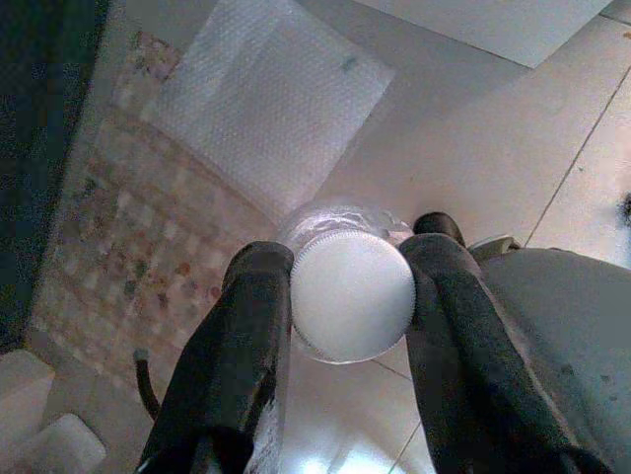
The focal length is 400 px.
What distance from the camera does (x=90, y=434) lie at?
837 mm

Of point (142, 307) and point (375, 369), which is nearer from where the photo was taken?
point (375, 369)

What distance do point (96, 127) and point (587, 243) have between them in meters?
0.817

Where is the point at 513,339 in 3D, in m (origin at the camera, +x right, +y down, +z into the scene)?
(0.030, 0.015, 0.062)

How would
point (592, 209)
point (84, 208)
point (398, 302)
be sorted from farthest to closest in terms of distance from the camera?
point (84, 208) > point (592, 209) > point (398, 302)

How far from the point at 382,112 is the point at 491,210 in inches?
8.43

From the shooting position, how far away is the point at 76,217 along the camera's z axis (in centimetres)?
77.2

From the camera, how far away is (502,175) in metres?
0.574

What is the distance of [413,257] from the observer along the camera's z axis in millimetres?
96

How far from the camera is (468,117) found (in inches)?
22.52

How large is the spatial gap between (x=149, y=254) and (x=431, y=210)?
50.5 cm

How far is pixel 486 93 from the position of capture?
56.2 centimetres

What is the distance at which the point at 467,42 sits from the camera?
55.1cm

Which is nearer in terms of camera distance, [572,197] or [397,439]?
[572,197]

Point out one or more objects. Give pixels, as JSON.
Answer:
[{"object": "clear bottle", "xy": [345, 222]}]

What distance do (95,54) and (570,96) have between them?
74.8 cm

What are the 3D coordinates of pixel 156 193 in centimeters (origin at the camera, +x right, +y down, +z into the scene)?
(-28.9, -8.0, 71.5)

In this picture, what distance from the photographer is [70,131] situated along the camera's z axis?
0.724m
